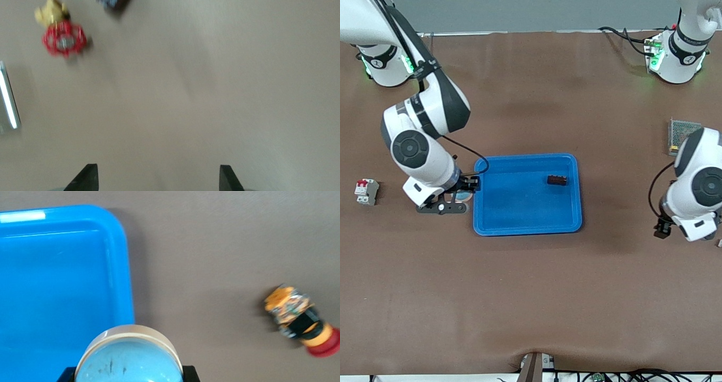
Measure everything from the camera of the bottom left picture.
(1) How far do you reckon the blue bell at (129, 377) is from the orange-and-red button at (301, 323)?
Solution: 21 cm
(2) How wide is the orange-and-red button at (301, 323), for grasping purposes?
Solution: 4 cm
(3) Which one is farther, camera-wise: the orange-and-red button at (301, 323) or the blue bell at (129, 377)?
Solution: the orange-and-red button
